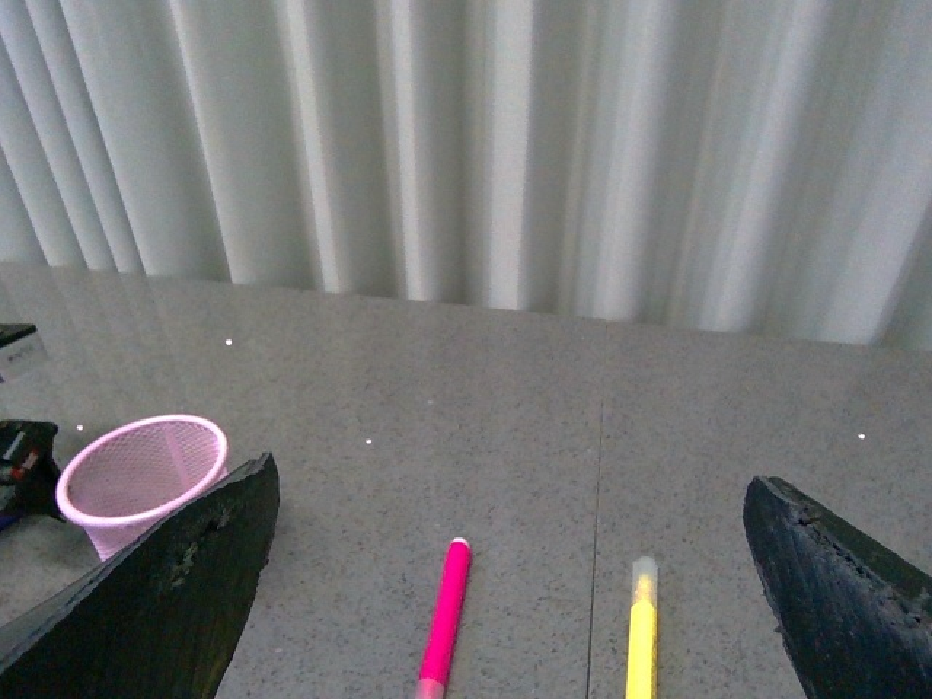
- If I wanted my jaws lined up with the pink pen @ (439, 654), how far would I slide sideways?
Options: left 2.3 centimeters | right 2.3 centimeters
- left 2.3 centimeters
- Estimate the left/right move needed to align the gripper with the pink cup.
Options: left 20.8 centimeters | right 20.8 centimeters
- left 20.8 centimeters
- Work out how far left or right the yellow pen @ (642, 634) is from the claw.
Options: left 9.1 centimeters | right 9.1 centimeters
- right 9.1 centimeters
- Quick check: fingertips to the yellow pen @ (642, 634), along the approach axis, how far?
Options: 12.6 centimeters | 18.4 centimeters | 8.7 centimeters | 5.9 centimeters
- 12.6 centimeters
